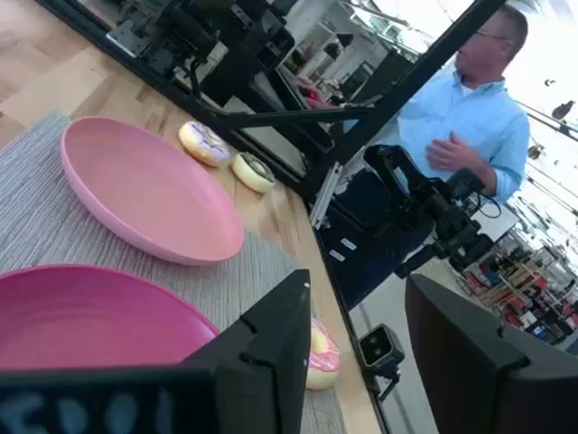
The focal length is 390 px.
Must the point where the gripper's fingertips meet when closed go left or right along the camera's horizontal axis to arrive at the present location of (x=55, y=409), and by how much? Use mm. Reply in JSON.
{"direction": "left", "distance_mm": 43}

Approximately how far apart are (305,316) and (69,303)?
8.08 inches

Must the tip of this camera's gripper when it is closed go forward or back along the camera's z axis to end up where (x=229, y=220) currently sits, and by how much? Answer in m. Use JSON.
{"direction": "forward", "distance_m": 0.340}

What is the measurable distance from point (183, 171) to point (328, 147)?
486mm

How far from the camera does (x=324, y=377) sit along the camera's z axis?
35.5 cm

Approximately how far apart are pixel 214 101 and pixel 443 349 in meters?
0.739

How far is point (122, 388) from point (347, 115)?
2.555ft

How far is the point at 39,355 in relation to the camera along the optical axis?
8.68 inches

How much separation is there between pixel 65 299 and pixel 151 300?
0.181 ft

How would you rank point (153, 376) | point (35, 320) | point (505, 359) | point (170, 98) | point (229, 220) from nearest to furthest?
point (153, 376) → point (505, 359) → point (35, 320) → point (229, 220) → point (170, 98)

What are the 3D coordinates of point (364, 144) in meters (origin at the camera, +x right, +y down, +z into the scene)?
(0.159, -0.153, 0.809)

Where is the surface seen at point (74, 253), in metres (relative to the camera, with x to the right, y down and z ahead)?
(-0.155, 0.027, 0.298)

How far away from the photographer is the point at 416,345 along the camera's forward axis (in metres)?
0.096

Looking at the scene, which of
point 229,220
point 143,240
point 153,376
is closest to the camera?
point 153,376

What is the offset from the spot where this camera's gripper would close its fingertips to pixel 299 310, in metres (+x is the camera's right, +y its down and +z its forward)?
(-0.019, -0.001, -0.027)

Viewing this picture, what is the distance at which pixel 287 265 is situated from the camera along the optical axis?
51.6cm

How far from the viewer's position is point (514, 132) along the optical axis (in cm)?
101.0

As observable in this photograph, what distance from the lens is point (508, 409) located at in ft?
0.187

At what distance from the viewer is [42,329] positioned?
223 millimetres

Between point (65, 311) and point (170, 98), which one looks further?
point (170, 98)

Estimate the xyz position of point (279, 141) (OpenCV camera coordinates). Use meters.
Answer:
(-0.018, -0.167, 0.873)

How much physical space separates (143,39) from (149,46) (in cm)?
1.7

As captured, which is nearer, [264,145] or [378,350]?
[378,350]

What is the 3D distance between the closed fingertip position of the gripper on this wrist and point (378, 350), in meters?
0.401

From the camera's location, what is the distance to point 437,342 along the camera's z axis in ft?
0.270

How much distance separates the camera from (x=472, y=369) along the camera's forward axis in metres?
0.068

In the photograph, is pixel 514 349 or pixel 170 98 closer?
pixel 514 349
